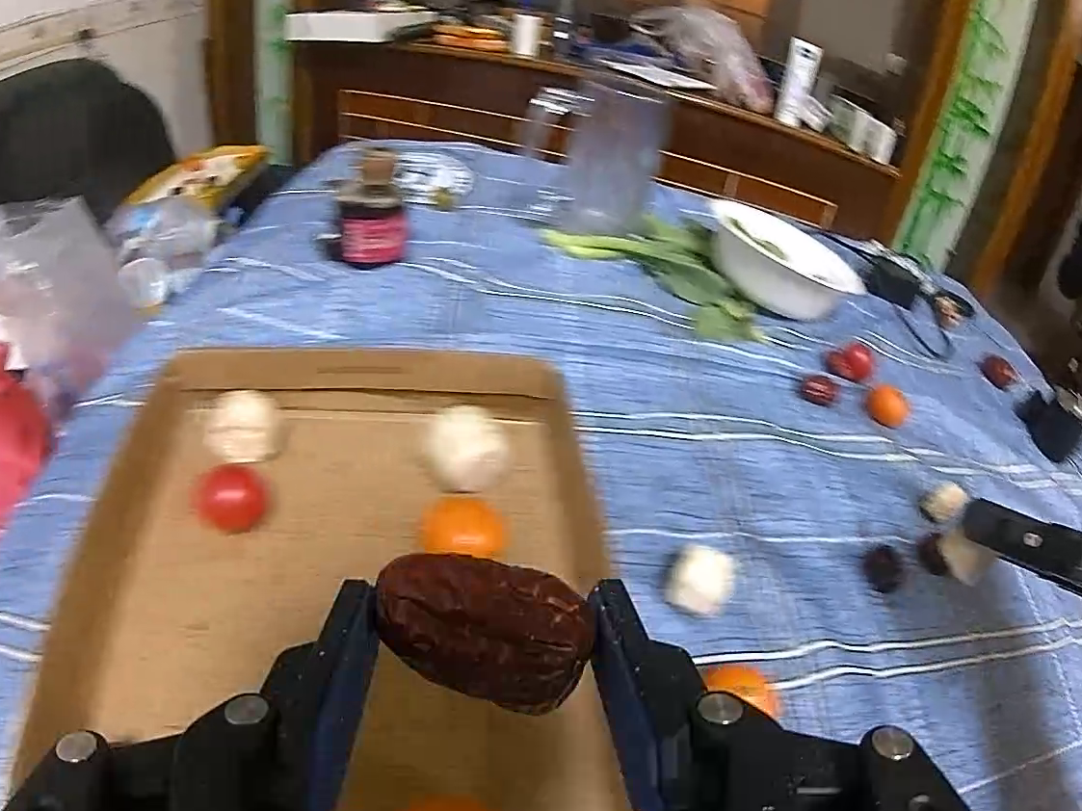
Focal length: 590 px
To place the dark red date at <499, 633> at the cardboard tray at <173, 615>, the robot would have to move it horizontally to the left in the image.
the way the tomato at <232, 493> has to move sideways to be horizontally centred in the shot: right.
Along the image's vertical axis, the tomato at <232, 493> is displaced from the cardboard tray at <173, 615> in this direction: up.
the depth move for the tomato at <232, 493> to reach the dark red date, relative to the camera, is closer
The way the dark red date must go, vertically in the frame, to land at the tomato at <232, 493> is up.
